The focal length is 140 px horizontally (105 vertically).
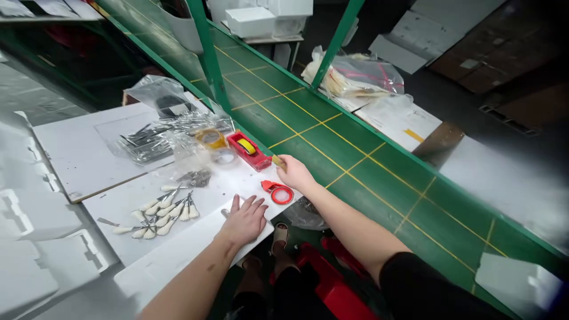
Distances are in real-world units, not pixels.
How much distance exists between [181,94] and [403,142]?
1.26m

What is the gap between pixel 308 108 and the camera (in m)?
0.96

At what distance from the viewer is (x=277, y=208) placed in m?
0.51

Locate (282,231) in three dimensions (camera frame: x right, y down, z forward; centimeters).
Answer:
(0.7, 78.5, 113.4)

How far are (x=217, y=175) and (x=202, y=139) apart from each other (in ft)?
0.65

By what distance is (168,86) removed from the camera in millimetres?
497

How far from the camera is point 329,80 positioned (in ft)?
2.69

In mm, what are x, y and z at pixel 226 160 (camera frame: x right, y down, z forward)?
(-233, 4, 578)

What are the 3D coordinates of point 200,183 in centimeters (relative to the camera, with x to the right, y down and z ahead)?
(-31.4, 12.2, 53.0)

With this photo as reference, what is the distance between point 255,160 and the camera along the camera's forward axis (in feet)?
1.76

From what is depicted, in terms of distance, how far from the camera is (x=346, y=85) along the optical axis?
79.5cm

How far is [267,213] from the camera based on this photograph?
51.7 centimetres

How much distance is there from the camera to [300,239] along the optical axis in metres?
1.16

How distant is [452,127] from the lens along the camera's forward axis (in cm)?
175.3

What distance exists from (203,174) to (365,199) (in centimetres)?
72.4

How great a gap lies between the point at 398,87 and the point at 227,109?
122.5 centimetres
